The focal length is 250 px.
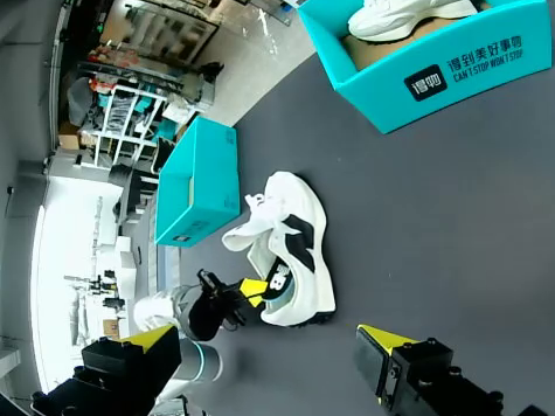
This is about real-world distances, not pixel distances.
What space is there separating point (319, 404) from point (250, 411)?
25.8 cm

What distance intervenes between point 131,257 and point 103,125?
2.563m

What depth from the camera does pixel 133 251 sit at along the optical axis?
6.443 ft

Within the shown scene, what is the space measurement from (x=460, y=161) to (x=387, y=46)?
0.902ft

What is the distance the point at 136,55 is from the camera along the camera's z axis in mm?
2552

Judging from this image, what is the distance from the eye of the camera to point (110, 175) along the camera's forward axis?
3859 mm

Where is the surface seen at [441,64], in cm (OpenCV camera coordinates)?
(20.4, -18.8, 21.9)

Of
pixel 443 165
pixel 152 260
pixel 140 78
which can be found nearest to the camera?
pixel 443 165

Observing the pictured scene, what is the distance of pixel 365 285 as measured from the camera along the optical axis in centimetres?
35.2

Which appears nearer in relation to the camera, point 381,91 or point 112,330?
point 381,91

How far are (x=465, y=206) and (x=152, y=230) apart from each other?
1.632m

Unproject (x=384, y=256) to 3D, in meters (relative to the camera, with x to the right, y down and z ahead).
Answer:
(0.161, 0.068, 0.337)

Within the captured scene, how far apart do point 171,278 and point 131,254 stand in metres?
1.257

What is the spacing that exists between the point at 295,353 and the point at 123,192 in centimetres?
437.8

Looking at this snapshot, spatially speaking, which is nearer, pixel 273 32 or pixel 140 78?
pixel 273 32

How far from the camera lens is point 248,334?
541mm

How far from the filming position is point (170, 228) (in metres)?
0.678

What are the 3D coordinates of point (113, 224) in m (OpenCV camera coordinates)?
(-2.993, 0.221, 3.787)

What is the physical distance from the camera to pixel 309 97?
527mm

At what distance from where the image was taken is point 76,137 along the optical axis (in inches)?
129.97

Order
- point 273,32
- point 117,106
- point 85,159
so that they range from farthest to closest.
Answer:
point 85,159
point 117,106
point 273,32

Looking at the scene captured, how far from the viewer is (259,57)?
7.952 ft

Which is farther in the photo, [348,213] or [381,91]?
[348,213]
